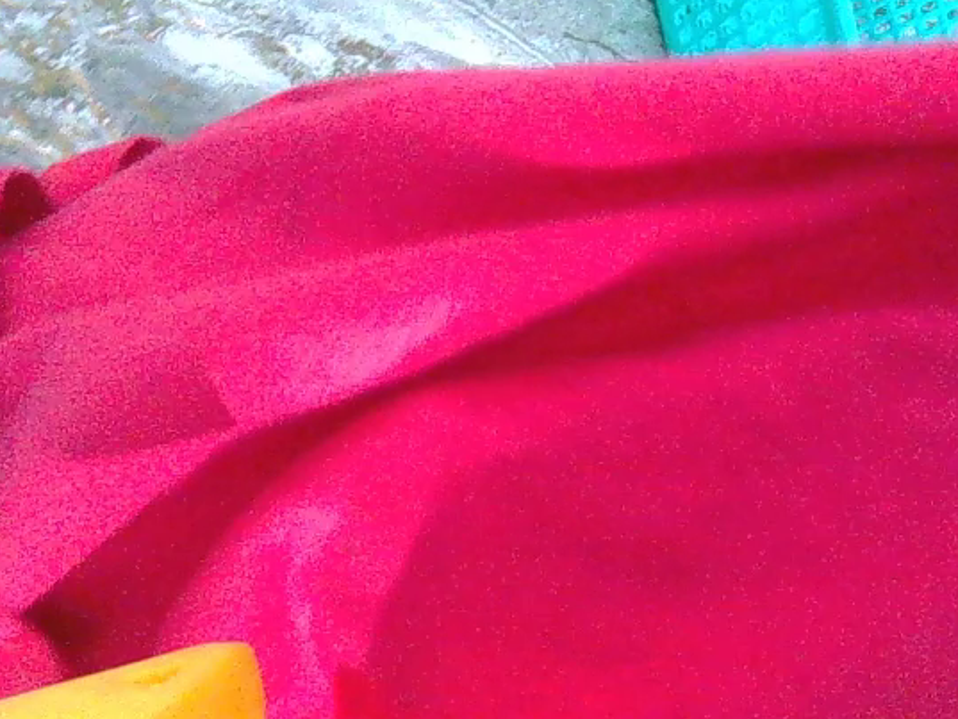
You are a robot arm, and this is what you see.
[request] Depth estimate for the teal basket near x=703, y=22, please. (Unit: cm)
[reply] 35.1 centimeters
[request] Which direction, left or right, aligns the end effector with the teal basket?
[reply] Right
